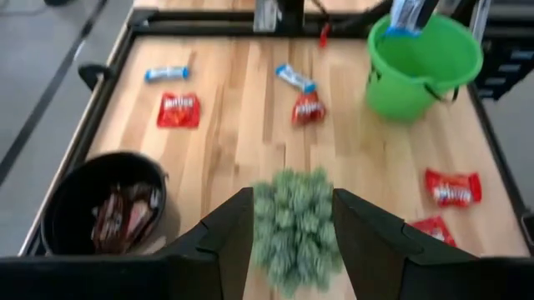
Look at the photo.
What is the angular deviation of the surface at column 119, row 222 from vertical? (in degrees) 57
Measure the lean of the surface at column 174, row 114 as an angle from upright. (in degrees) 76
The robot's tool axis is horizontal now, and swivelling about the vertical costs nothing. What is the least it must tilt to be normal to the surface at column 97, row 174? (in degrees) 14
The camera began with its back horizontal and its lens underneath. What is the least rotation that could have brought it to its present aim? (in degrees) 28
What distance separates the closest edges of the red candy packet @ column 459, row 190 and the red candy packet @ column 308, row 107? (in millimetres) 196
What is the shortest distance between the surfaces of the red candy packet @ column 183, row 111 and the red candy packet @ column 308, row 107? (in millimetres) 178
